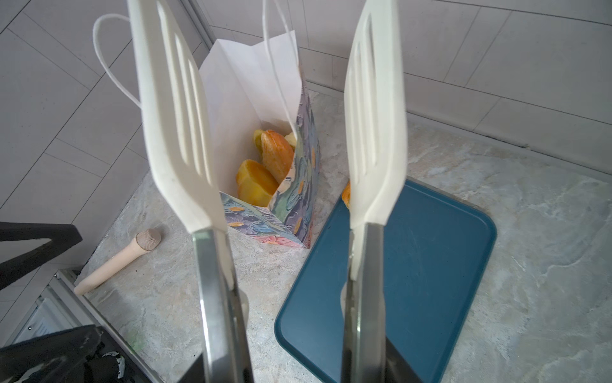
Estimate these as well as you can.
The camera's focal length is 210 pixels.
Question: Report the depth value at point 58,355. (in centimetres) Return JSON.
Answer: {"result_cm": 11.2}

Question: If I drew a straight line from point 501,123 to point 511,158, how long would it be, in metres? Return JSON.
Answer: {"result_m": 0.066}

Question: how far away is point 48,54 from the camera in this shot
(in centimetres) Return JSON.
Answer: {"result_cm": 41.7}

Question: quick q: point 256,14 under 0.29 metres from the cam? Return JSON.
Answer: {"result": false}

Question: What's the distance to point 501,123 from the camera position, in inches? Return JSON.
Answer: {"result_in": 16.4}

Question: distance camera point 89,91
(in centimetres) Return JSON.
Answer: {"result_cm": 48.7}

